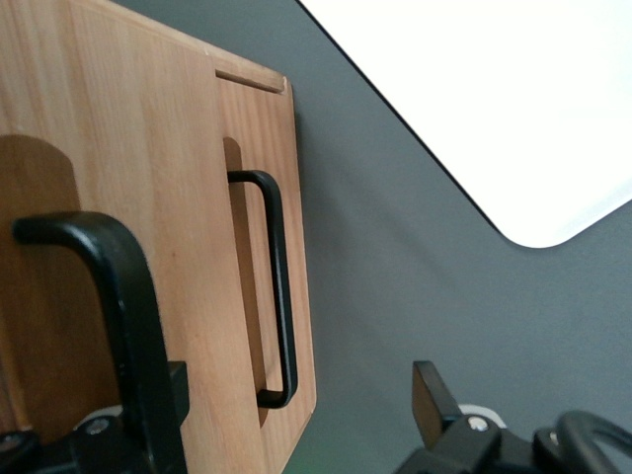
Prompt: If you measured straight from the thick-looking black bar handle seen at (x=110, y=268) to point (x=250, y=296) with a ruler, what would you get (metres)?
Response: 0.176 metres

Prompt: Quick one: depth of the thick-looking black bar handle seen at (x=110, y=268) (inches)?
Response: 3.8 inches

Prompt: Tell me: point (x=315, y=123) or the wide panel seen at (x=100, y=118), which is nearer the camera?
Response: The wide panel seen at (x=100, y=118)

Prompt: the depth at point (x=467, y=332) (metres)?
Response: 0.352 metres

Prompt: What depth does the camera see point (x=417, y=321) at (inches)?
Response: 14.4 inches

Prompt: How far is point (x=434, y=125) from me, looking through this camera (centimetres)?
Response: 31.8 centimetres

